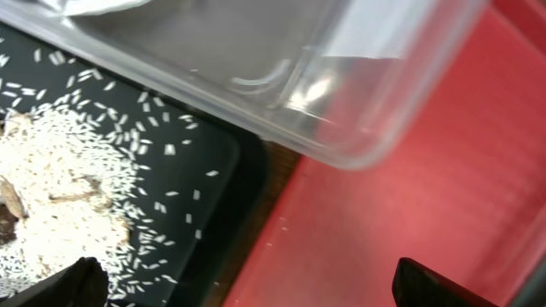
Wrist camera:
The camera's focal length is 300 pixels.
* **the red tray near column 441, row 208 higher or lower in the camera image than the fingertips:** higher
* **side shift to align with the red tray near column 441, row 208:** 18 cm to the right
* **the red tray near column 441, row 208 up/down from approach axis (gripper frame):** 8 cm down
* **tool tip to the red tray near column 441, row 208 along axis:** 16 cm
